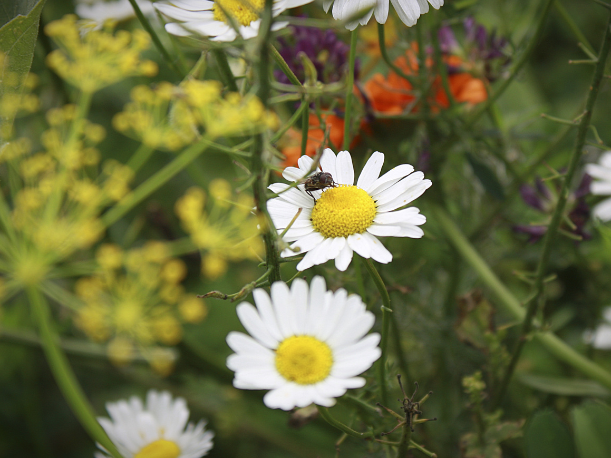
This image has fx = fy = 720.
Query: Measure the thin green stalk at pixel 540,335 to the violet wildflower at pixel 316,52, straight line. I need it in centimeters. Use a full sentence.
Result: The 3D distance between the thin green stalk at pixel 540,335 and the violet wildflower at pixel 316,52 comes to 10.1 cm.
